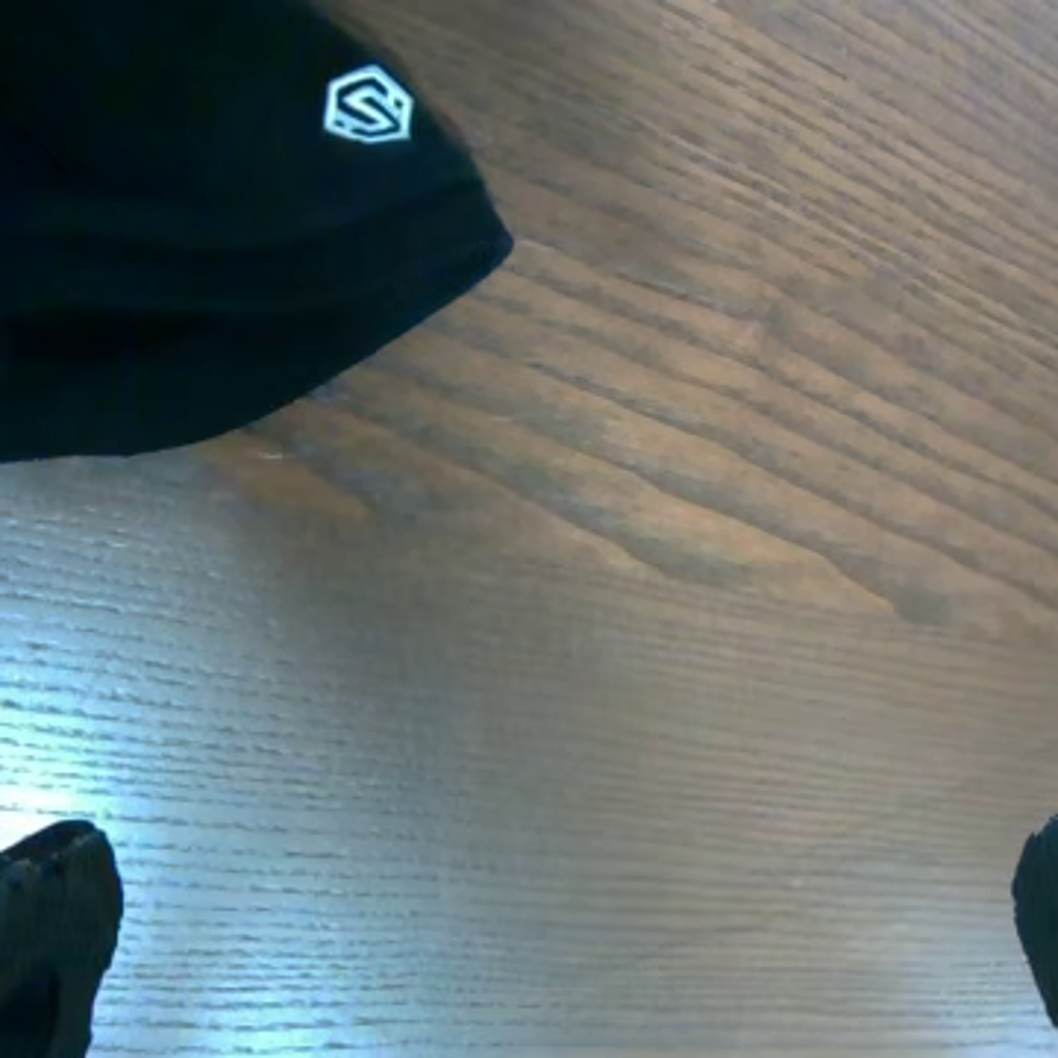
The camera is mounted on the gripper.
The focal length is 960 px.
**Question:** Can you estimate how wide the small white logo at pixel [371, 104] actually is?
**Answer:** ~17 millimetres

